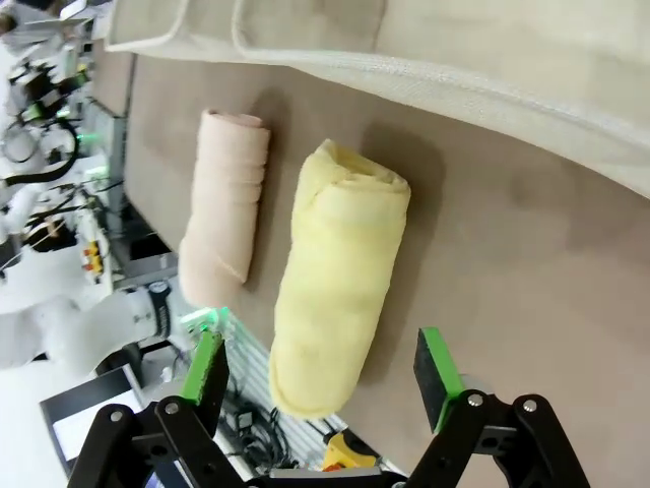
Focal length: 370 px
Taking depth into account, point (287, 111) and point (608, 462) are 0.416 meters apart.
Point (539, 330) appears at a camera distance of 0.211 meters.
From where the picture was taken, point (608, 462) is about 0.172 meters away.
The depth of point (258, 380) is 0.749 meters.
The vector from point (523, 328) to point (134, 15) has a length of 0.554 meters.
